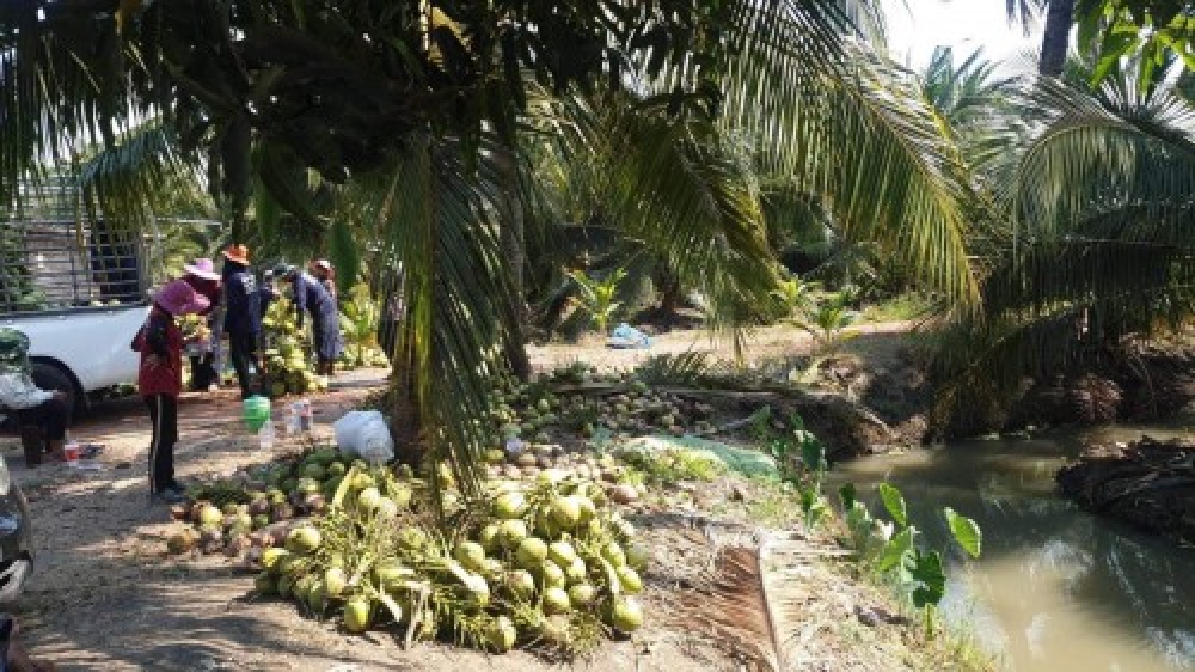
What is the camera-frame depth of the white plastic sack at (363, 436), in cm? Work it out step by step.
Opposite edges: (334, 439), (393, 439)
True size across the line of sight ≈ 30.9 cm
Size in pixels = 393 - 334 = 59 px
Focal length ≈ 1060 px
Depth = focal length × true size / size in pixels = 1060 × 30.9 / 59 = 555.2 cm
